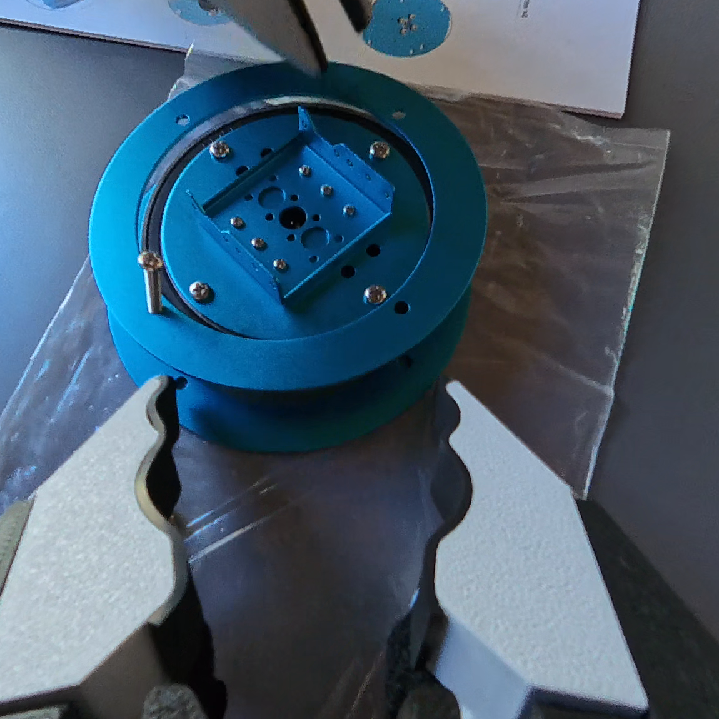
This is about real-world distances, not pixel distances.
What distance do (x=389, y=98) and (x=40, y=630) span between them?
0.565 ft

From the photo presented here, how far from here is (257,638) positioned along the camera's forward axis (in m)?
0.13

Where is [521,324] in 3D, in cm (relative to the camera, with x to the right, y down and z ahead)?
(5.0, -0.9, 16.9)

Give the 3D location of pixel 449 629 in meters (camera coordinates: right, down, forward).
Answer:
(0.012, 0.037, 0.065)

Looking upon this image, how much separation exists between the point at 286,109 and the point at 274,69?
0.02m

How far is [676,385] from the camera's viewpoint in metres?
0.16

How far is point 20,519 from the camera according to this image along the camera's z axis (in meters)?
0.08

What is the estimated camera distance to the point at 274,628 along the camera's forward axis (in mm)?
127

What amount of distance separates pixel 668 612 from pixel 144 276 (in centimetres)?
14.3

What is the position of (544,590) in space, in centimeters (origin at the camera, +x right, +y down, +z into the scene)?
(2.6, 3.4, 7.2)

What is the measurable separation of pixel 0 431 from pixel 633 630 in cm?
17.1

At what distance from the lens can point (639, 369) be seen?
6.46 inches

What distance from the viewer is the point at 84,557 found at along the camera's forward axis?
2.79 inches

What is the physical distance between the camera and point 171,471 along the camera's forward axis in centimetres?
10.2

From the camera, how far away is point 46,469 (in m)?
0.14

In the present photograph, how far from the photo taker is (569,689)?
0.192 feet
